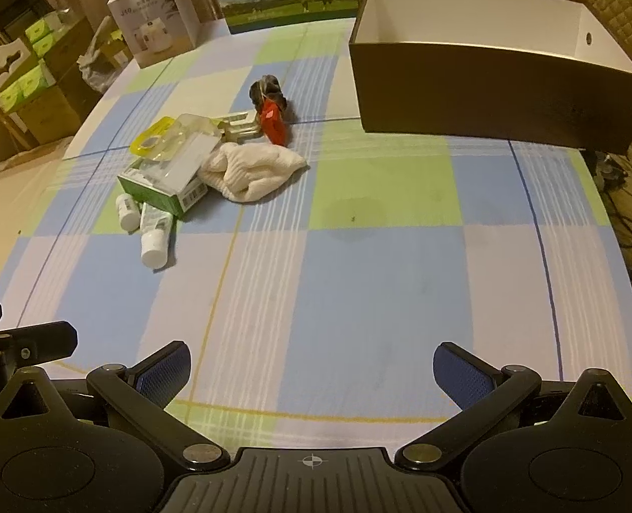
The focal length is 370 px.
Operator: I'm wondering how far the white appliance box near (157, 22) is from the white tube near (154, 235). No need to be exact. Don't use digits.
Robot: twenty inches
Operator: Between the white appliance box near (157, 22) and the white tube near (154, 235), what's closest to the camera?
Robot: the white tube
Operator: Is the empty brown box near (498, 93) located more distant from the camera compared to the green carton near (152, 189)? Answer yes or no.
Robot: no
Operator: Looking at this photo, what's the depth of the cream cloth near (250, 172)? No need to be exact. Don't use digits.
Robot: fourteen inches
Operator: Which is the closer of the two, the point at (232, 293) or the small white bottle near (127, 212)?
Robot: the point at (232, 293)
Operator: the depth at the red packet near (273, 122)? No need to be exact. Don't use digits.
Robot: sixteen inches
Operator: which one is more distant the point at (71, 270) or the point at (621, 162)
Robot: the point at (621, 162)
